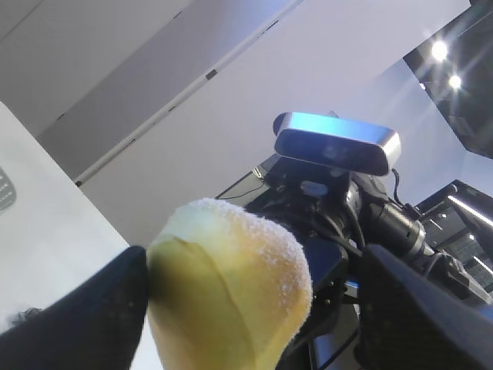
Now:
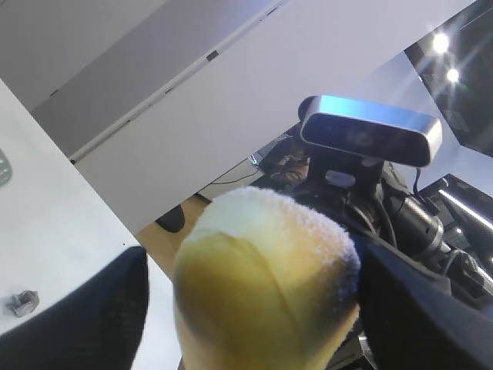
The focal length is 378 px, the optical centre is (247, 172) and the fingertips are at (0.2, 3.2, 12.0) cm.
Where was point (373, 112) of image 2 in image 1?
[336, 127]
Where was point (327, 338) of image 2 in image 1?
[276, 329]
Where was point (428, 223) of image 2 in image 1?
[409, 228]
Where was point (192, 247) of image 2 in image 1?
[154, 251]
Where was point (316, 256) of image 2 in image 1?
[258, 256]
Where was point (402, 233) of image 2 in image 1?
[384, 238]
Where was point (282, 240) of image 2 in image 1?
[227, 244]
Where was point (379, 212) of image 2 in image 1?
[349, 218]
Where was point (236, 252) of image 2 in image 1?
[188, 254]
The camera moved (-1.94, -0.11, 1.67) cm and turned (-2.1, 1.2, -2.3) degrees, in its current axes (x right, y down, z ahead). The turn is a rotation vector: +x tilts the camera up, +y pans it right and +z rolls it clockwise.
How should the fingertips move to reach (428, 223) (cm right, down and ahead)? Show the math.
In image 1: (409, 228)
Lens distortion: small
Corrected for the turn = (409, 228) rotated by (2.1, -1.2, 2.3) degrees = (397, 220)
Disparity in x = 397 - 428 = -31 px
Pixels from centre = 397 - 247 = 150 px
Depth = (focal length * move right - pixels from centre * move ahead) / disparity = (378 * (-1.94) - 150 * 1.67) / (-31) = (-733.32 - 250.5) / (-31) = -983.82 / (-31) = 31.7 cm
Right of the camera ~ 15.0 cm
Down from the camera ~ 4.3 cm
Offset = (right, down, depth) - fingertips = (15.0, 4.3, 31.7) - (0.2, 3.2, 12.0) = (14.8, 1.1, 19.7) cm
If I closed now, would that point be between the fingertips? no
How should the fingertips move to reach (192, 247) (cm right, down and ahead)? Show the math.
In image 1: (154, 251)
Lens distortion: small
Corrected for the turn = (154, 251) rotated by (2.1, -1.2, 2.3) degrees = (143, 233)
Disparity in x = 143 - 192 = -49 px
Pixels from centre = 143 - 247 = -104 px
Depth = (focal length * move right - pixels from centre * move ahead) / disparity = (378 * (-1.94) - (-104) * 1.67) / (-49) = (-733.32 - (-173.68)) / (-49) = -559.64 / (-49) = 11.4 cm
Right of the camera = (x - centre x) * depth / focal length = (192 - 247) * 11.4 / 378 = -1.7 cm
Down from the camera = (y - centre y) * depth / focal length = (247 - 172) * 11.4 / 378 = 2.3 cm
Offset = (right, down, depth) - fingertips = (-1.7, 2.3, 11.4) - (0.2, 3.2, 12.0) = (-1.9, -0.9, -0.6) cm
If I closed now, would that point be between the fingertips? maybe
